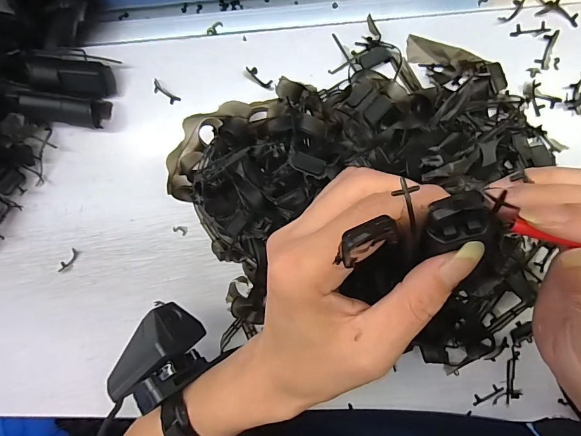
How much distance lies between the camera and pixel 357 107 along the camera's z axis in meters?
0.23

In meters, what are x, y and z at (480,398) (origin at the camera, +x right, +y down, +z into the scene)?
(0.145, 0.138, 0.266)

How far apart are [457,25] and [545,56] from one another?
63 millimetres

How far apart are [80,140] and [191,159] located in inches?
4.17

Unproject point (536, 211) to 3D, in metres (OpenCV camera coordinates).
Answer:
(0.081, -0.002, 0.113)

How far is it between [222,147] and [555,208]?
19.4 cm

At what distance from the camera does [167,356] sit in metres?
0.21

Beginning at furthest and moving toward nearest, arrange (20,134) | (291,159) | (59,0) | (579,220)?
1. (20,134)
2. (59,0)
3. (291,159)
4. (579,220)

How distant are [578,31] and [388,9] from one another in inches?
5.07

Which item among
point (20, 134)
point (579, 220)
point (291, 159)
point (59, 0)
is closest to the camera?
point (579, 220)

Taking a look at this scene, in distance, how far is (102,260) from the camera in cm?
31.2

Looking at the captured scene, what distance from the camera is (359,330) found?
14.2cm

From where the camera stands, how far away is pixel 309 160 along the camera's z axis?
0.739 ft

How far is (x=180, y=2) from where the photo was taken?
28.6 centimetres

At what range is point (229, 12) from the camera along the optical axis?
0.908ft

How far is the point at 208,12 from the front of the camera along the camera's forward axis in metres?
0.28

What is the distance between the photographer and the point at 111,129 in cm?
29.9

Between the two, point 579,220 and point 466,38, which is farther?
point 466,38

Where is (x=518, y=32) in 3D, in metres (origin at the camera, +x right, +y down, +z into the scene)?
(0.156, -0.127, 0.236)

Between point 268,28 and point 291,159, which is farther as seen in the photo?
point 268,28

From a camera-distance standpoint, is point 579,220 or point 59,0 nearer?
point 579,220

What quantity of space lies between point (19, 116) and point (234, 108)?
0.534 feet

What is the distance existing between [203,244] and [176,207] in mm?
35
